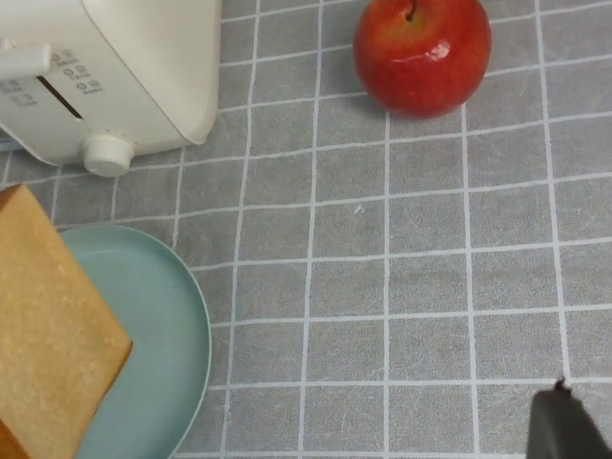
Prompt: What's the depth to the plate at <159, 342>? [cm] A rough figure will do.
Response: 46 cm.

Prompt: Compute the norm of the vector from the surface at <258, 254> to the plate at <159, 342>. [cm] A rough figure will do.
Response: 8 cm.

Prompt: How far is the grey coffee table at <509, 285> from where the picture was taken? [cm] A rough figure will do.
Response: 41 cm.

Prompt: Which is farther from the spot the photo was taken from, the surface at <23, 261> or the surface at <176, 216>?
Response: The surface at <176, 216>.

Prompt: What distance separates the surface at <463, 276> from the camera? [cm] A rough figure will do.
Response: 42 cm.

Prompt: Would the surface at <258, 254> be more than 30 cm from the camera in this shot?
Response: Yes.

